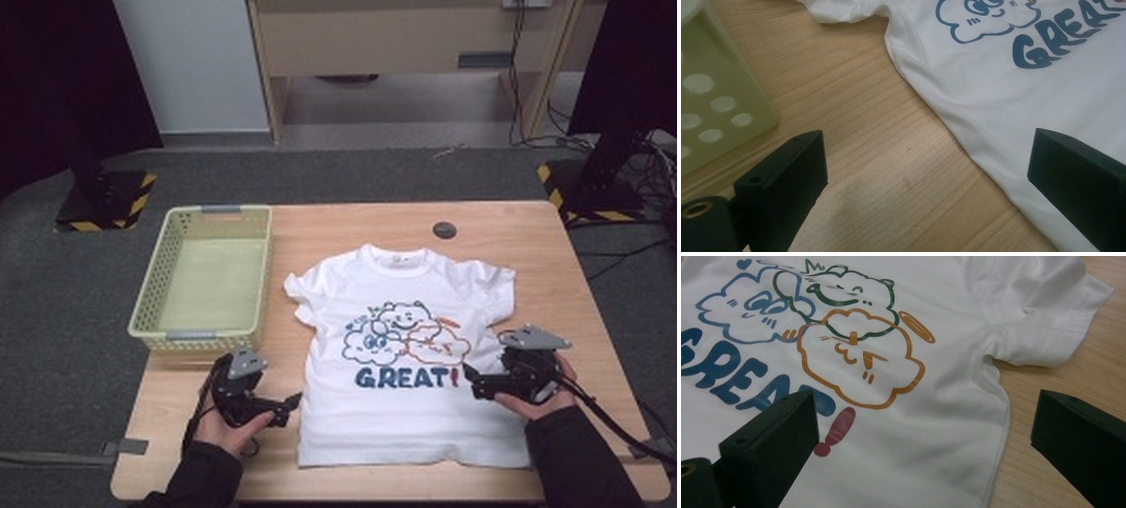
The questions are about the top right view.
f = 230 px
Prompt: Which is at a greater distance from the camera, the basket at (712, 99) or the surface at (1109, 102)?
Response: the surface at (1109, 102)

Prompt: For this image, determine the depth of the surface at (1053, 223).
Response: 12.5 centimeters

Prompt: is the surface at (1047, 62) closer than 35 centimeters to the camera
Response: yes

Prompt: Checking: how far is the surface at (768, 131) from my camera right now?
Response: 14.1 centimeters

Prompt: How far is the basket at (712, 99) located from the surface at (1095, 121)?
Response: 22.7 centimeters

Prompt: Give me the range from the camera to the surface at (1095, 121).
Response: 15.9 centimeters

